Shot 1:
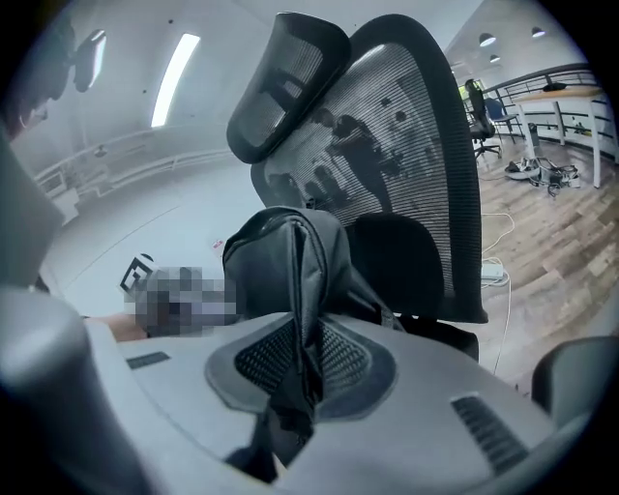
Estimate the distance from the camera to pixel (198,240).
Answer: About 2.30 metres.
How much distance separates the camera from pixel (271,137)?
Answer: About 0.30 metres.
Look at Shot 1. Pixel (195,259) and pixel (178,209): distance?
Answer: About 1.01 metres.
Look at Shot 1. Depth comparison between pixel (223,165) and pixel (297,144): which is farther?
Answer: Pixel (223,165).
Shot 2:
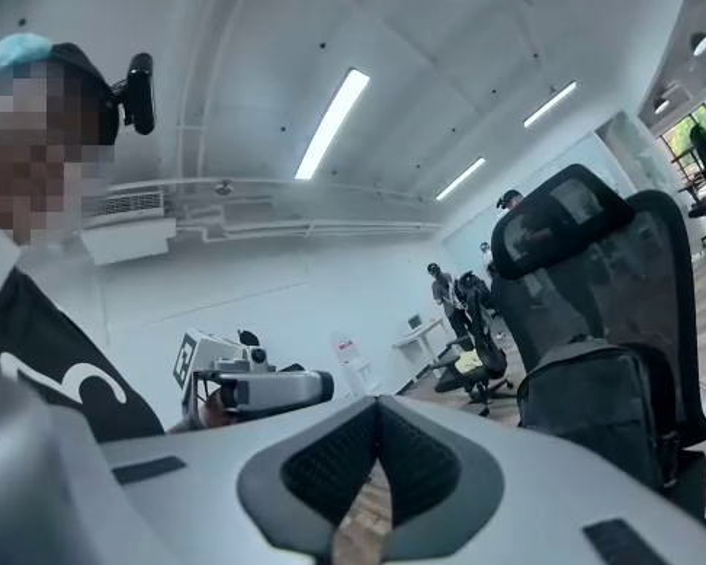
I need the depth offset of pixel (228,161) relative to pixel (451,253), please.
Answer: About -2.60 metres.
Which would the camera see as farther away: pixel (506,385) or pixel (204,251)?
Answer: Pixel (204,251).
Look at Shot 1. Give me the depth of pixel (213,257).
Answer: About 2.42 metres.
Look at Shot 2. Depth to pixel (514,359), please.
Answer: About 2.01 metres.
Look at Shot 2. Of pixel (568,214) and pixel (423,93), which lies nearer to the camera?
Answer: Pixel (568,214).
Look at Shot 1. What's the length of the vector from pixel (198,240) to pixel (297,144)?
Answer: About 2.85 metres.
